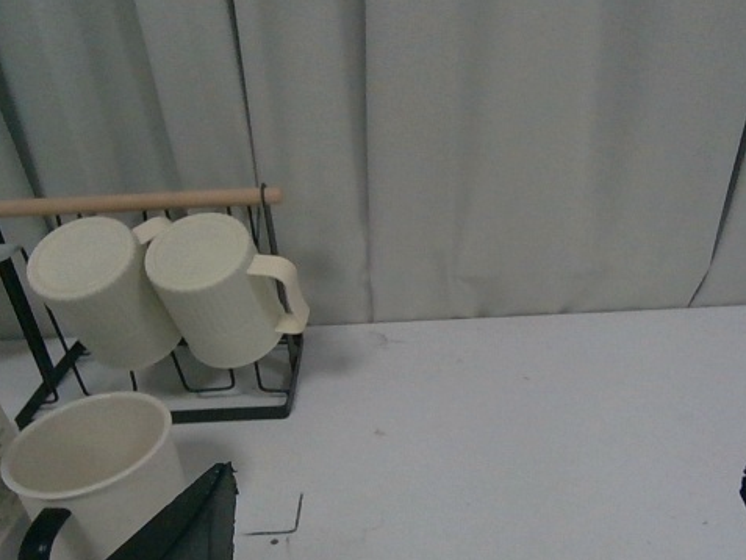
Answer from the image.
Image-space vertical direction needed to move the small white mug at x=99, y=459 onto the cup: up or down?
Answer: Up.
Is the measured width of the cup below 110 mm? Answer yes or no.
Answer: Yes.
